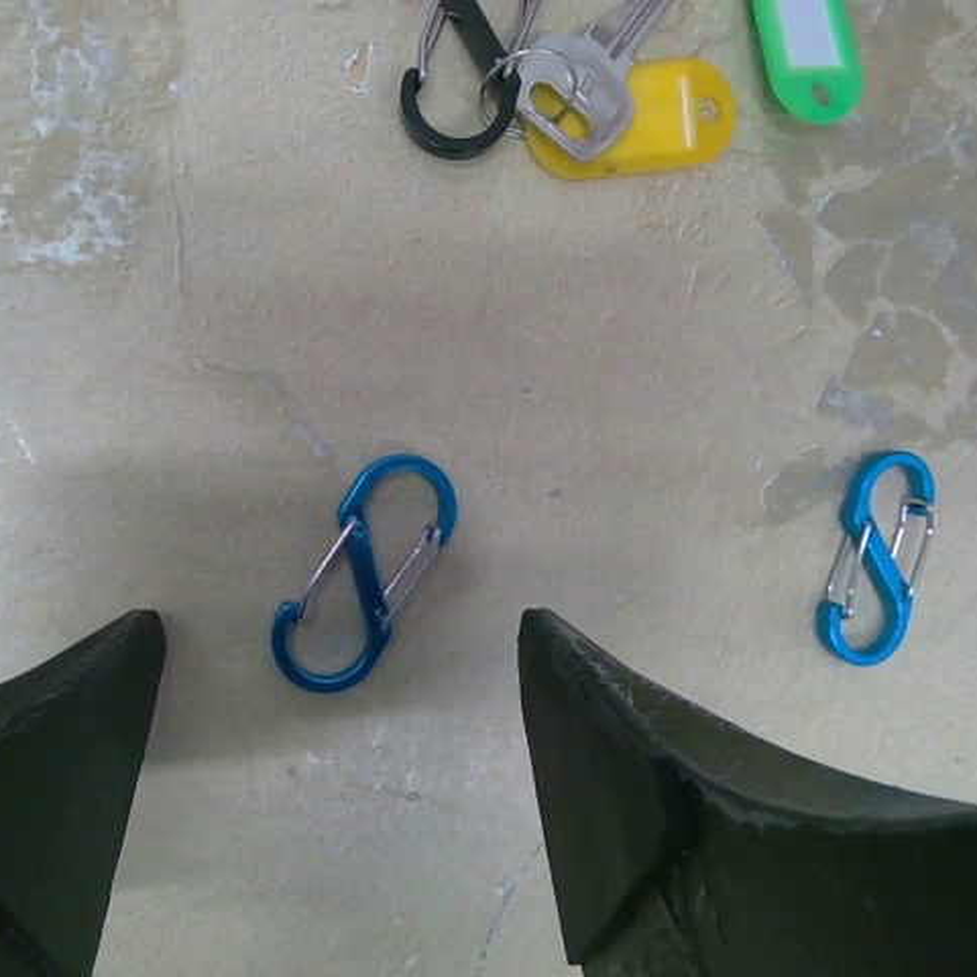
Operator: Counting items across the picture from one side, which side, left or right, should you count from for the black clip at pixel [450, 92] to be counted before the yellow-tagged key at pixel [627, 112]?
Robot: Left
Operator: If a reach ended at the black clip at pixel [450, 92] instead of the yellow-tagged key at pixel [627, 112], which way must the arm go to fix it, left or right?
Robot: Right
